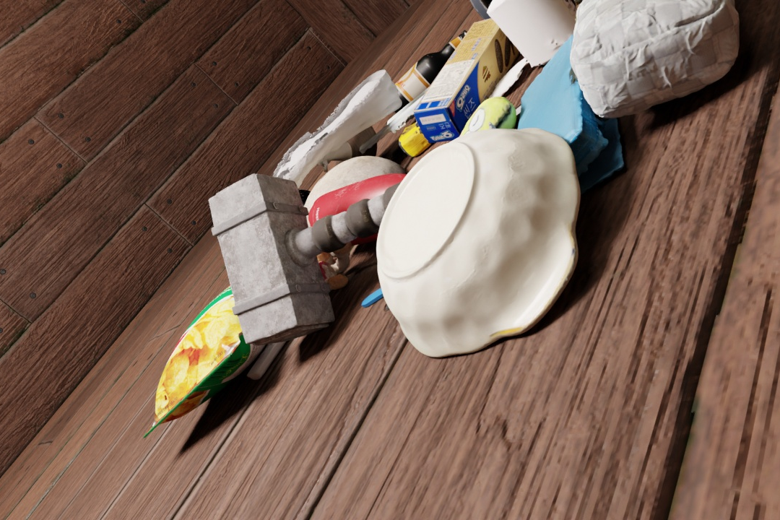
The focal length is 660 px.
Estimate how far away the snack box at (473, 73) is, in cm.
88.4
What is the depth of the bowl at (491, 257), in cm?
49.3
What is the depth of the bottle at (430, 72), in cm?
118.6
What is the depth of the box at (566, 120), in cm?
57.5
